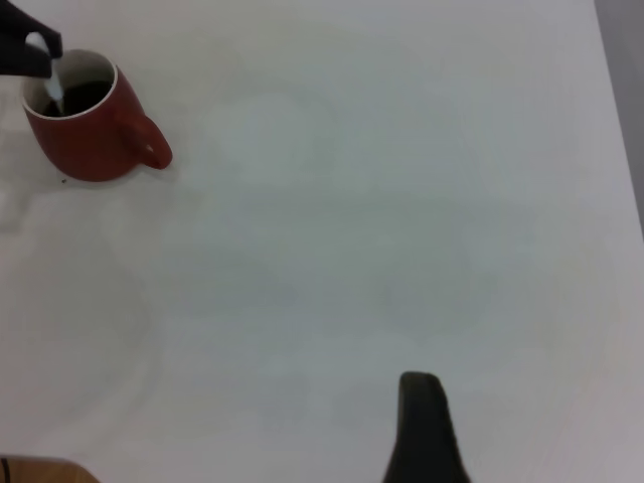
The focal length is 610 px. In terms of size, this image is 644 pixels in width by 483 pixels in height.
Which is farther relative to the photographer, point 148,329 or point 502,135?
point 502,135

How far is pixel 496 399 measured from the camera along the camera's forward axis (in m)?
0.48

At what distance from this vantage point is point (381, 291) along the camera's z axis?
0.52 meters

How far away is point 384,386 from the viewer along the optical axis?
0.48 m

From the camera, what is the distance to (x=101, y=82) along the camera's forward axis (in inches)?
22.16

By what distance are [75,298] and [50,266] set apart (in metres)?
0.04

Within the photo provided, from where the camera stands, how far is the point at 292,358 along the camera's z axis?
493 mm

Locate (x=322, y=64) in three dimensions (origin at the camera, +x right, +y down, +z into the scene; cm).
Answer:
(0.6, -19.2, 64.8)

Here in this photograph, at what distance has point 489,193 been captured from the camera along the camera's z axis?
569 mm

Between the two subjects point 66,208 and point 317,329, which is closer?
point 317,329

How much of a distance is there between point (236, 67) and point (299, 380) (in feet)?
1.13

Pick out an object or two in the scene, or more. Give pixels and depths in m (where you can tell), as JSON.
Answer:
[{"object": "blue spoon", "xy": [51, 93]}, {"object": "table", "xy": [382, 201], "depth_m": 0.565}, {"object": "red cup", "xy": [85, 125], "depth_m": 0.509}]

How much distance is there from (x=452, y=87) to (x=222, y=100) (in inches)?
9.27

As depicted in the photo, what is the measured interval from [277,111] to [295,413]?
304 millimetres

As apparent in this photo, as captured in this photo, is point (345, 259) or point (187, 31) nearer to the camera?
point (345, 259)

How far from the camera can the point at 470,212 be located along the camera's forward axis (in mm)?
559

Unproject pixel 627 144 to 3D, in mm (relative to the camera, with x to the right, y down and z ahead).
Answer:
(358, -118, 712)

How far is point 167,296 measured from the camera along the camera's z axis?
0.52 meters
